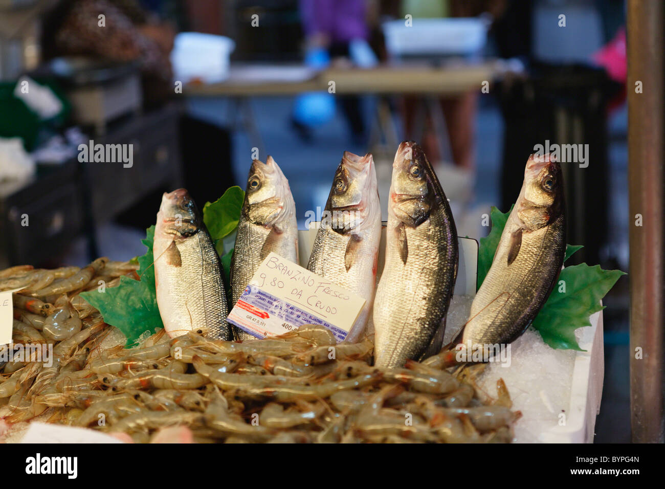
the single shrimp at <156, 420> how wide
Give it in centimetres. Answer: 1.6
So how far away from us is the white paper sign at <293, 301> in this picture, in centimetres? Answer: 117.2
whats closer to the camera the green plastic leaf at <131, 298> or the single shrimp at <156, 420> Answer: single shrimp
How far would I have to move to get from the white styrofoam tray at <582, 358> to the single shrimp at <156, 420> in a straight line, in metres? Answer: 0.478
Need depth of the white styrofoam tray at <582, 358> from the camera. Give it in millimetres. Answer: 1140
